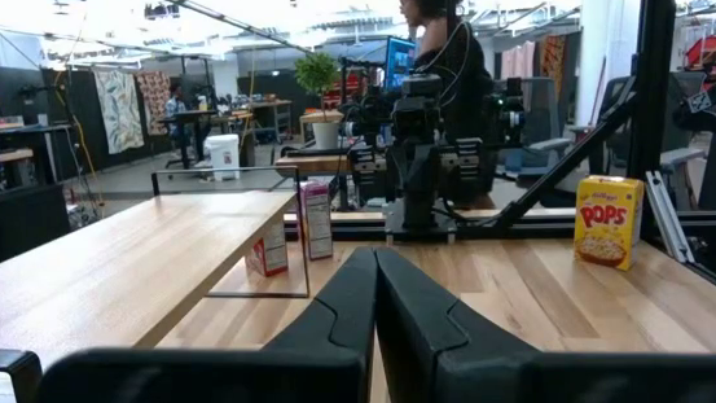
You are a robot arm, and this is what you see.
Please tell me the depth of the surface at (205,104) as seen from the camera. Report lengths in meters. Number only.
5.029
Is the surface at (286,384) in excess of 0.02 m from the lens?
Yep
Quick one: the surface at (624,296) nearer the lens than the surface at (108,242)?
Nope
